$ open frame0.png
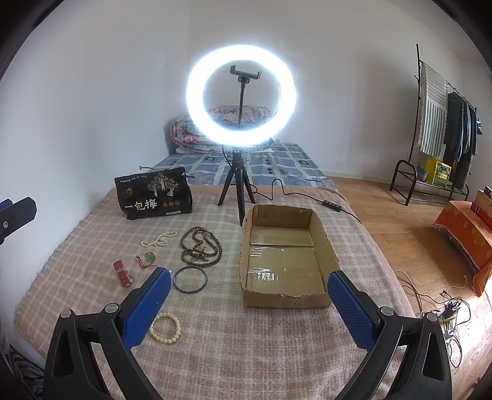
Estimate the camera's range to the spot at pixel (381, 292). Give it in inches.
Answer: 12.1 in
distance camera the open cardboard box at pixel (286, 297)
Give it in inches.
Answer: 10.4 in
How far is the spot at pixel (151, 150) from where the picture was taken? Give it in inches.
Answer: 40.4 in
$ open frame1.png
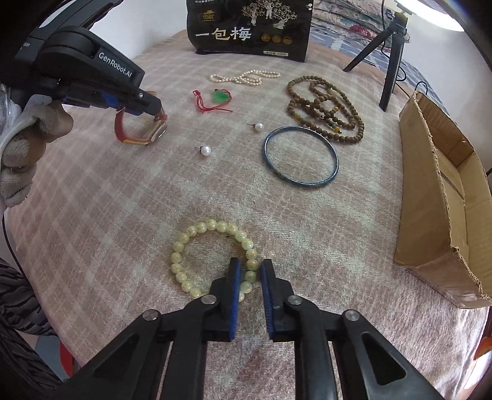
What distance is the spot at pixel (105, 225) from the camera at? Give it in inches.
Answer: 5.4 in
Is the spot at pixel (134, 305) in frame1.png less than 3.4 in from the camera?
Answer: no
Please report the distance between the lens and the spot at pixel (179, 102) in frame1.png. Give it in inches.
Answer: 7.8 in
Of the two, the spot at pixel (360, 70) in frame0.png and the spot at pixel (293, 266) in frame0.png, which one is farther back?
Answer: the spot at pixel (360, 70) in frame0.png
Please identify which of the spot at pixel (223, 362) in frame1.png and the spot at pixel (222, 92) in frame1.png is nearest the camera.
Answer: the spot at pixel (223, 362) in frame1.png
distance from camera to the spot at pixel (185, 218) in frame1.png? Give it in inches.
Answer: 5.5 in
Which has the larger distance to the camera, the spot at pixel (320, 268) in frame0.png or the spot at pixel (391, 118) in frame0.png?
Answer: the spot at pixel (391, 118) in frame0.png
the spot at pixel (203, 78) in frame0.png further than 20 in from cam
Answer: no
